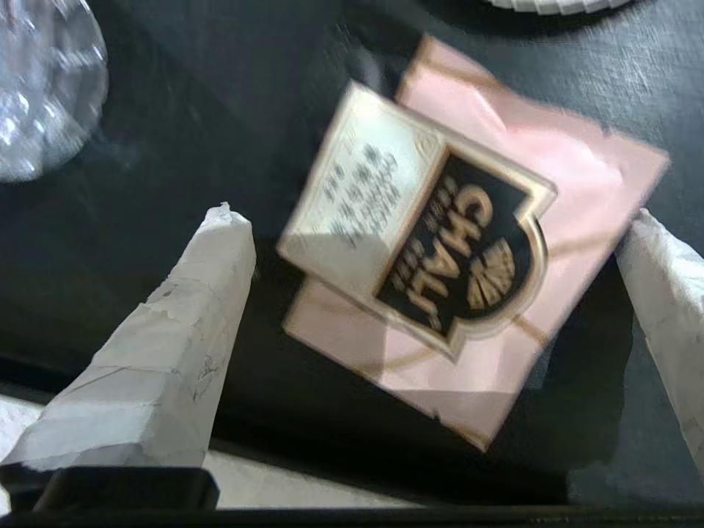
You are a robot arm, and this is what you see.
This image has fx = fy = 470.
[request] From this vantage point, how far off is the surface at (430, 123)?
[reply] ~11.4 centimeters
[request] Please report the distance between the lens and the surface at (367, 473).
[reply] ~13.1 centimeters
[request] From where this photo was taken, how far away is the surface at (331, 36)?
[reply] ~12.0 centimeters
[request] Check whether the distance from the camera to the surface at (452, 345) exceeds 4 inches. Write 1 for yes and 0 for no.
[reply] 1
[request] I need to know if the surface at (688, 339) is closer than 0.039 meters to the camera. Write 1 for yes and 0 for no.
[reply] 0
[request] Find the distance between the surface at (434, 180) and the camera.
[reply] ~11.6 centimeters
